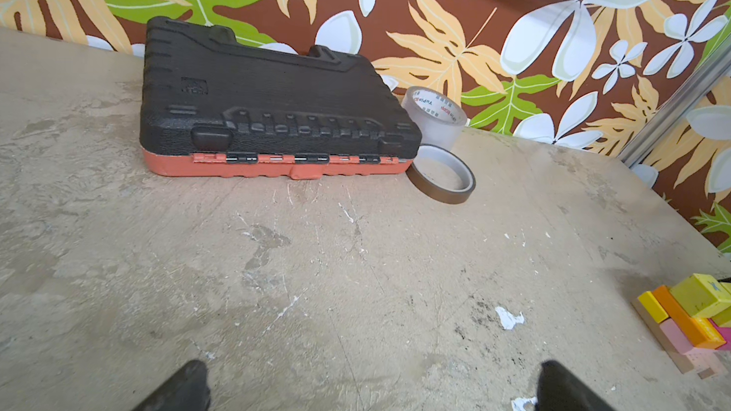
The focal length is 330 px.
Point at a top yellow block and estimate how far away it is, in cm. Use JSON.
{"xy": [699, 291], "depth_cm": 32.0}
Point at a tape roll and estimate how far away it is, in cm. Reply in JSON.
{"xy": [455, 194], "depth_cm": 39.1}
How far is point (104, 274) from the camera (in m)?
0.213
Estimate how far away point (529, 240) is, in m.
0.403
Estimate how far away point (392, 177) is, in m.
0.395
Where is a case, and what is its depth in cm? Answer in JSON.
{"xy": [247, 112], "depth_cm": 28.3}
